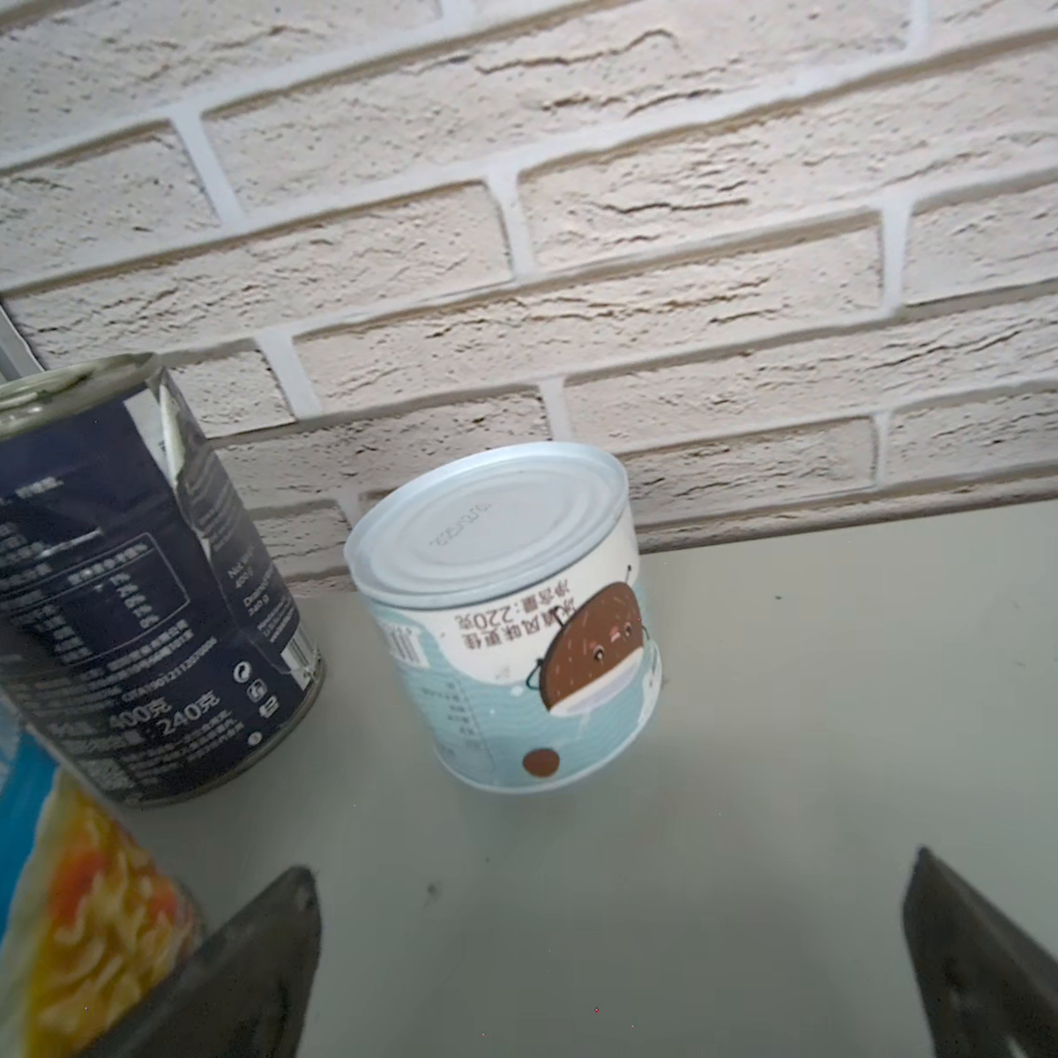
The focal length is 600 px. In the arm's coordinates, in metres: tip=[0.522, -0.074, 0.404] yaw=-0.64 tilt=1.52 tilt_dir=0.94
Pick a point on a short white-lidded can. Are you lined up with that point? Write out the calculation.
Short white-lidded can: at (492, 556)
Spot straight below the gripper: (649, 1016)
Error right in the picture ≈ -0.023 m
Error up in the picture ≈ 0.066 m
Picture right, in the arm's axes = (cos(yaw), sin(yaw)) = (cos(-0.64), sin(-0.64)) = (0.802, -0.597)
Picture up, in the arm's axes = (-sin(yaw), cos(yaw)) = (0.597, 0.802)
Move = error right × picture right + error up × picture up = -0.023 × (0.802, -0.597) + 0.066 × (0.597, 0.802) = (0.021, 0.067) m
Goal = tip + move = (0.522, -0.074) + (0.021, 0.067) = (0.543, -0.007) m
Distance to move = √(0.021² + 0.067²) = 0.070 m
Lined up (within 0.02 m)? 0.070 ≥ 0.02, so no
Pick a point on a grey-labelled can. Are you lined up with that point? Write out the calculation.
Grey-labelled can: at (51, 509)
Spot straight below the gripper: (649, 1016)
Error right in the picture ≈ -0.122 m
Error up in the picture ≈ 0.072 m
Picture right, in the arm's axes = (cos(yaw), sin(yaw)) = (cos(-0.64), sin(-0.64)) = (0.802, -0.597)
Picture up, in the arm's axes = (-sin(yaw), cos(yaw)) = (0.597, 0.802)
Move = error right × picture right + error up × picture up = -0.122 × (0.802, -0.597) + 0.072 × (0.597, 0.802) = (-0.055, 0.131) m
Goal = tip + move = (0.522, -0.074) + (-0.055, 0.131) = (0.467, 0.057) m
Distance to move = √((-0.055)² + 0.131²) = 0.142 m
Lined up (within 0.02 m)? 0.142 ≥ 0.02, so no
